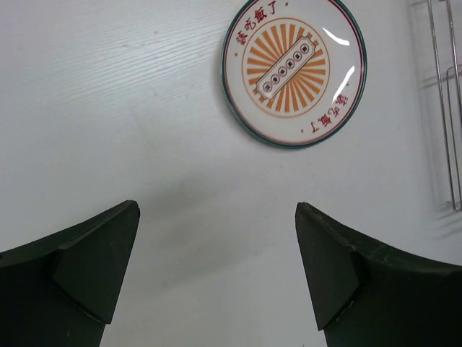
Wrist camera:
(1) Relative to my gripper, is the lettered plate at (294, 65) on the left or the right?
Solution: right
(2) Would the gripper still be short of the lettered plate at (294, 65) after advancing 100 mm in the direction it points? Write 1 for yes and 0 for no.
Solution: 1
